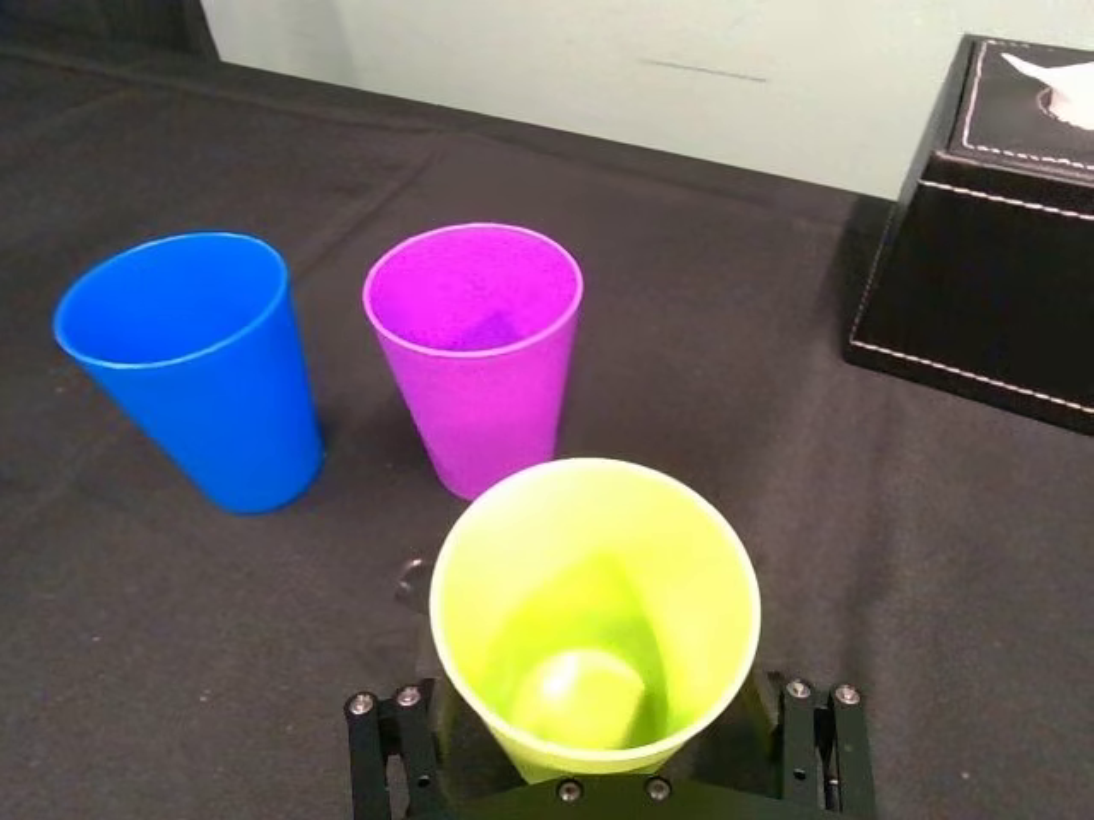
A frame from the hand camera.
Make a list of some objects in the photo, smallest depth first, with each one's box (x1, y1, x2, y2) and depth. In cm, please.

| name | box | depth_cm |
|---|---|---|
| blue cup | [53, 232, 323, 514] | 23.2 |
| purple cup | [362, 224, 583, 499] | 24.3 |
| black leather tissue box | [844, 36, 1094, 434] | 24.4 |

